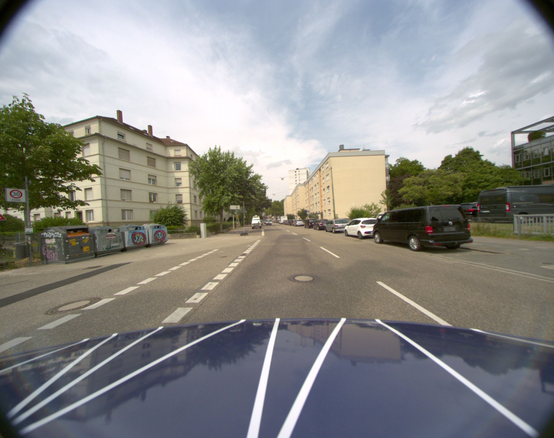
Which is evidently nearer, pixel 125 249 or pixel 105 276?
pixel 105 276

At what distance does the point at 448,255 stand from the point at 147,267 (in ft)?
39.0

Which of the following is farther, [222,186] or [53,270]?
[222,186]

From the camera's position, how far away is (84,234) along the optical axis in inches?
397

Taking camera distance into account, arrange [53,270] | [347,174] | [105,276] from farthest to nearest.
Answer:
1. [347,174]
2. [53,270]
3. [105,276]

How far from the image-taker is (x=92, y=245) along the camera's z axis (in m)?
10.2

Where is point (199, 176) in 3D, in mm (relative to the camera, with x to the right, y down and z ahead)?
(-9141, -5146, 22706)

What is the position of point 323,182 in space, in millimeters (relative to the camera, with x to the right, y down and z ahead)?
(11742, -9870, 50050)

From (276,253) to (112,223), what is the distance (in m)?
29.1

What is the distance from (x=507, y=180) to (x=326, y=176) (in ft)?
110

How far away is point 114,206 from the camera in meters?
27.1

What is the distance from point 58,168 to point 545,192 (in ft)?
96.2

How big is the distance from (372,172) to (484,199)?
101ft

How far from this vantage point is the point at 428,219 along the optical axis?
7.77 m

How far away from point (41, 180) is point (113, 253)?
525 centimetres

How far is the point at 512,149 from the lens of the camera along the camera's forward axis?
1572 inches

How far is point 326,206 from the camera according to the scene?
159ft

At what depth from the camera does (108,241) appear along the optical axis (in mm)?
10875

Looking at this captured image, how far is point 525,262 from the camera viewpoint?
19.2ft

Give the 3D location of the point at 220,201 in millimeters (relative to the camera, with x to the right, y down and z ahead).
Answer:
(-6781, -2318, 22897)

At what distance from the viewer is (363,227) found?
13.8m

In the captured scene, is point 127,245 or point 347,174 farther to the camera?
point 347,174

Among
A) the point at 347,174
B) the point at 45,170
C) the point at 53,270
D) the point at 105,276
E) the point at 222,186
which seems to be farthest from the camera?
the point at 347,174
